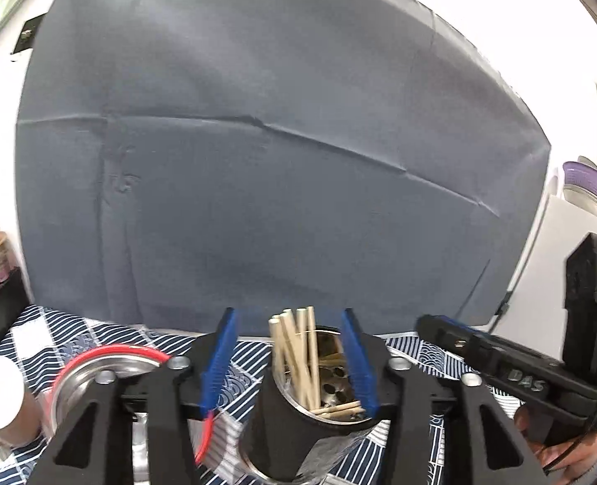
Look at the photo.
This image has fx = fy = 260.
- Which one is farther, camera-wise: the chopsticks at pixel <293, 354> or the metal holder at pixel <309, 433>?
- The chopsticks.
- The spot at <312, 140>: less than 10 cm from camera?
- Nope.
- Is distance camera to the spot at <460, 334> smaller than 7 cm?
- Nope.
